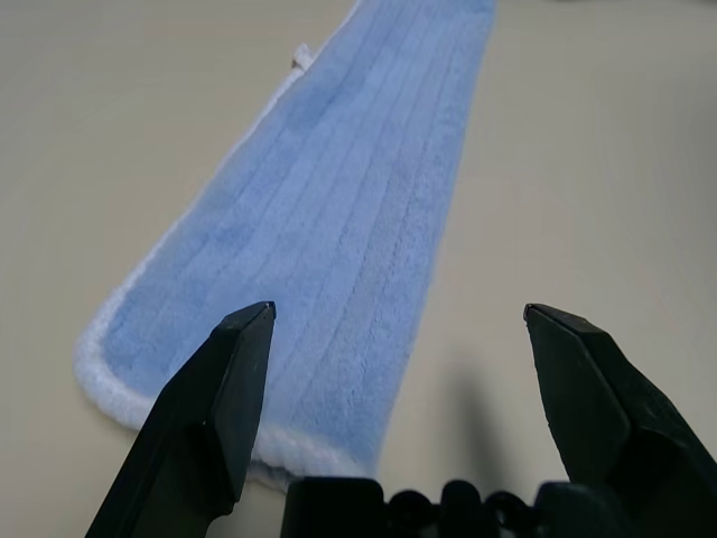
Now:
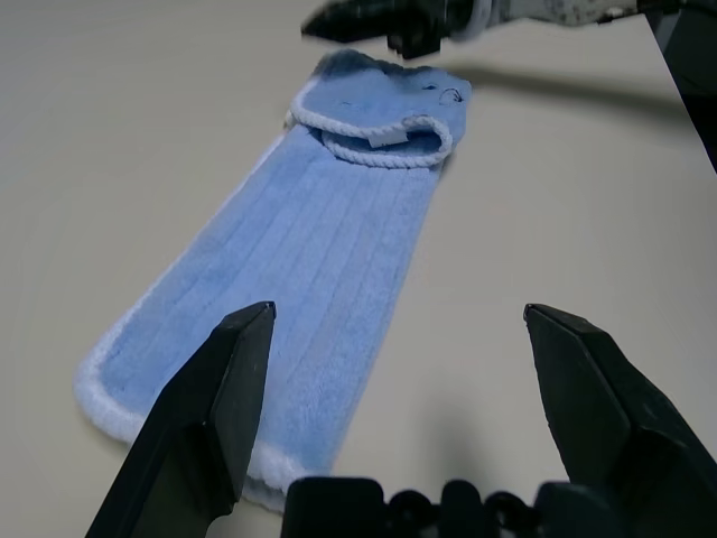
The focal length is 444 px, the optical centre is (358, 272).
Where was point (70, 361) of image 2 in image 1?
[65, 335]
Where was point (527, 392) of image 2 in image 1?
hidden
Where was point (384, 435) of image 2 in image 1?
[433, 416]
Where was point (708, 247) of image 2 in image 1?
out of view
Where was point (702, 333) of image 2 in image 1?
out of view
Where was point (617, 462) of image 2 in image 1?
on the gripper
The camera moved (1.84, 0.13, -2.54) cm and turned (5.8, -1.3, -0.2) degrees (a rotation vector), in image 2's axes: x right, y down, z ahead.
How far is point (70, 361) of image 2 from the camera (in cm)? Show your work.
In image 1: (65, 335)
Lens distortion: small
Corrected for the turn = (65, 335) rotated by (-5.8, 1.3, 0.2) degrees = (73, 379)
Shift in y = 379 − 361 = 18 px
Pixels from centre = 379 − 272 = 107 px
Depth = (focal length × move down − pixels from centre × move ahead) ÷ shift = (444 × 0.13 − 107 × (-2.54)) ÷ 18 = (57.72 − (-271.78)) ÷ 18 = 329.5 ÷ 18 = 18.3 cm
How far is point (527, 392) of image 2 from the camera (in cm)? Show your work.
In image 1: hidden, so can't triangulate
Depth by eye ≈ 17.9 cm
